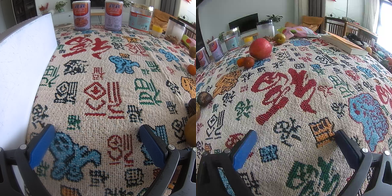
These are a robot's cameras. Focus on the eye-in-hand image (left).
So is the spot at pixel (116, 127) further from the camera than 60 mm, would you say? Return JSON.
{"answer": true}
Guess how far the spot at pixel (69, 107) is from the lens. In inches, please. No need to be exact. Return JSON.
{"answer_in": 5}
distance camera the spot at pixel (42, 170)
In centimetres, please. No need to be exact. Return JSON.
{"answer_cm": 8}
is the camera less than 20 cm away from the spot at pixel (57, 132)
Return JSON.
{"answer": true}
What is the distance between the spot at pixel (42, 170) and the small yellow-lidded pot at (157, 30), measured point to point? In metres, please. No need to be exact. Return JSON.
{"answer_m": 0.51}
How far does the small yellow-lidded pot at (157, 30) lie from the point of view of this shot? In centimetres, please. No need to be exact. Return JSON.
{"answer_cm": 29}
